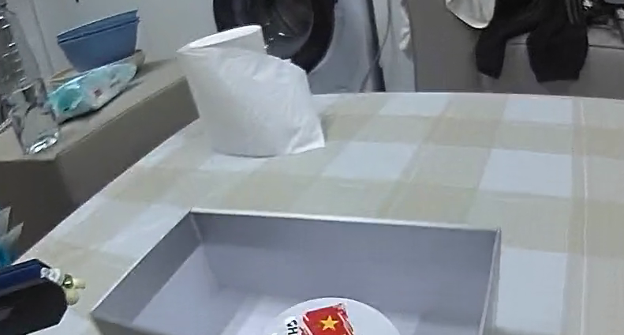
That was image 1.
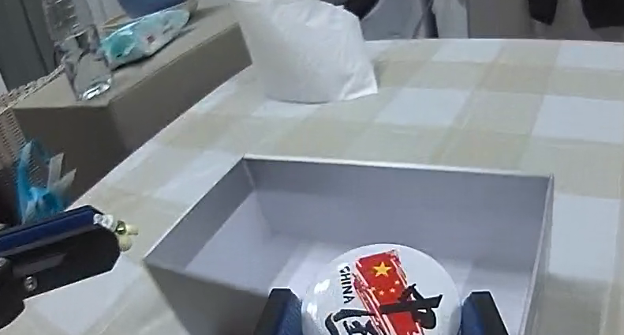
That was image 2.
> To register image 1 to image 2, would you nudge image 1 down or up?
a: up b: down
a
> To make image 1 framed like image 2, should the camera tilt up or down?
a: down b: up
a
